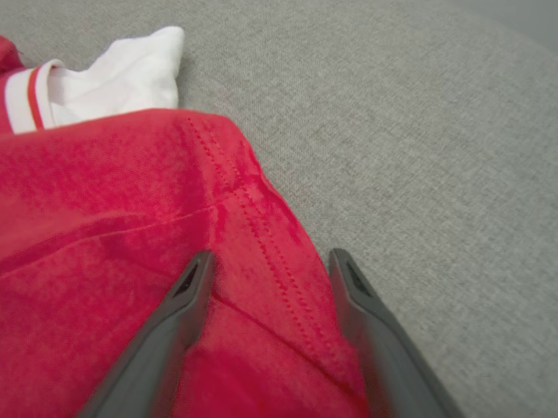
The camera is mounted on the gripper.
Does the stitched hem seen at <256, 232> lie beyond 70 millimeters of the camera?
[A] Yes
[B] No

A

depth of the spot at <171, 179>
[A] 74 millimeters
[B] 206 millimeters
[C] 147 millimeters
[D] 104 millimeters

D

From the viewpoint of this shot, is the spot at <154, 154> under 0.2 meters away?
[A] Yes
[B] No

A

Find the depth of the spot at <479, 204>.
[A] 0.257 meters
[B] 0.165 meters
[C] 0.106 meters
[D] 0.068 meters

C

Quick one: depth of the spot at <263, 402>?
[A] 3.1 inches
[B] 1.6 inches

A

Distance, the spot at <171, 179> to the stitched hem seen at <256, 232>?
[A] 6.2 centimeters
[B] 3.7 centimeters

B

